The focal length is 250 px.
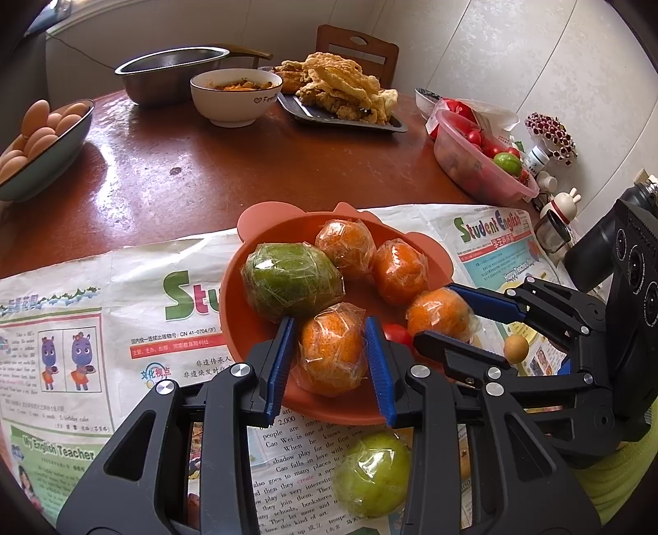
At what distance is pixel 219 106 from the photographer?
0.714ft

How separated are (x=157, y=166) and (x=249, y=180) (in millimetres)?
101

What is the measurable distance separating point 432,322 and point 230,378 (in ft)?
0.351

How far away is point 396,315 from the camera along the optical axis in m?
0.165

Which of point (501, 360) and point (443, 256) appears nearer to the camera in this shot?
point (501, 360)

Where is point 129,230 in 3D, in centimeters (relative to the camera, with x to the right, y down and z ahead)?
(-15.4, -2.5, 15.0)

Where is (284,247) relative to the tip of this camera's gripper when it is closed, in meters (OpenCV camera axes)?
(-0.023, -0.044, 0.003)

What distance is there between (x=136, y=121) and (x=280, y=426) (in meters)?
0.389

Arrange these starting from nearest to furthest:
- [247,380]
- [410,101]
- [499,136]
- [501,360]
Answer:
[247,380]
[501,360]
[499,136]
[410,101]

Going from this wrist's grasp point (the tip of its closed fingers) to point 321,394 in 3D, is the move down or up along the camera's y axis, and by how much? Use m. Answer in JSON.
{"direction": "down", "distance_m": 0.032}

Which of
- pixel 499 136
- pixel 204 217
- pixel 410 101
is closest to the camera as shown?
pixel 204 217

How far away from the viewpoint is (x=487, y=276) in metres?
0.233

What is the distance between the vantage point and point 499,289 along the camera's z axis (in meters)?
0.229

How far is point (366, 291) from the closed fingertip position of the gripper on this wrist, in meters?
0.049

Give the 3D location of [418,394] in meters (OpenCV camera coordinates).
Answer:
(0.029, 0.042, 0.070)

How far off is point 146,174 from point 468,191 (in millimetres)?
401

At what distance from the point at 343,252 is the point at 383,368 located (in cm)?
8.0

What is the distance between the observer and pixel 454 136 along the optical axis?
0.274m

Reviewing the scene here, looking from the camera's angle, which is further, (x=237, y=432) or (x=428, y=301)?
(x=428, y=301)

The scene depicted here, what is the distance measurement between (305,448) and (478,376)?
0.096 metres

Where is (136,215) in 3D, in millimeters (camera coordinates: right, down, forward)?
(-156, -39, 159)

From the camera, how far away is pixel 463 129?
376 millimetres

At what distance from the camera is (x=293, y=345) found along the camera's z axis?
10.7cm

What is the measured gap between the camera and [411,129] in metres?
0.411

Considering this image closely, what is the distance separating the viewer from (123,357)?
0.103m

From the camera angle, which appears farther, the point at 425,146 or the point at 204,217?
the point at 425,146

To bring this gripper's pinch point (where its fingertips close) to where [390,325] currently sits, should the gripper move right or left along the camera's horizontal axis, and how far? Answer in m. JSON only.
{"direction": "right", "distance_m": 0.037}
